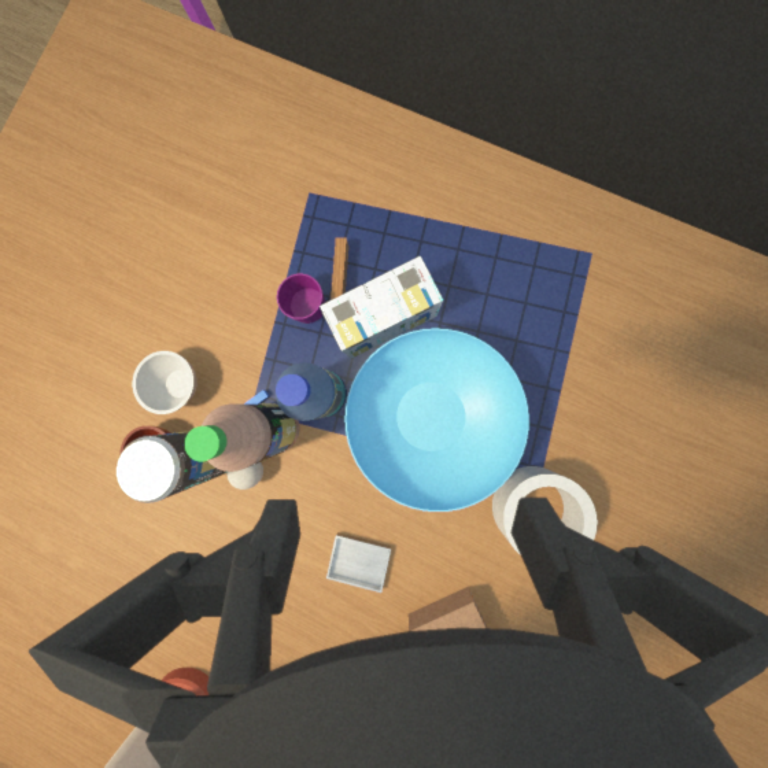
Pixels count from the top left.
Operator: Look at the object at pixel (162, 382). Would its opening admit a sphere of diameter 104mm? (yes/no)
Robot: no
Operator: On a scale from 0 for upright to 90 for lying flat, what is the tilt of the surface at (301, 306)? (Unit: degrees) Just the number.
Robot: 90
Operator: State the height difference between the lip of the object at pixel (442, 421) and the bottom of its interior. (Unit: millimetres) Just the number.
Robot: 58
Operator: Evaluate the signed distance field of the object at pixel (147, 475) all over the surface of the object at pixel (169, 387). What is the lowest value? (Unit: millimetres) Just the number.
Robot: 32
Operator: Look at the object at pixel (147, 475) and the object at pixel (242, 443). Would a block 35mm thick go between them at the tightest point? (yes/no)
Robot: no
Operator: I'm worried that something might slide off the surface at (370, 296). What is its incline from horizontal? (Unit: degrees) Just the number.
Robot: 0
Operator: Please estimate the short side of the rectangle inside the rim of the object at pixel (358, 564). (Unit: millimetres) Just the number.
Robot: 50
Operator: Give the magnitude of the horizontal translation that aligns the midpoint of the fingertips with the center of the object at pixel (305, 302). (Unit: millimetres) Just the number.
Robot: 210
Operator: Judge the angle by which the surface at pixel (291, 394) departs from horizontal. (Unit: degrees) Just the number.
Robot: 0
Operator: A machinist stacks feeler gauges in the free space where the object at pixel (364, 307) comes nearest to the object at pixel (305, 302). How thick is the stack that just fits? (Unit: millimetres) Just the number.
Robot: 12
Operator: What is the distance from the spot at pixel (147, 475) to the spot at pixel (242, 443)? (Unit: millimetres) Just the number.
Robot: 108
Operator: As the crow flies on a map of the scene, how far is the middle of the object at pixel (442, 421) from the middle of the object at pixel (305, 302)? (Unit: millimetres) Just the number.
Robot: 224
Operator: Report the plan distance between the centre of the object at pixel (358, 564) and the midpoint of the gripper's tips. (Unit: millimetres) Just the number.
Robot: 181
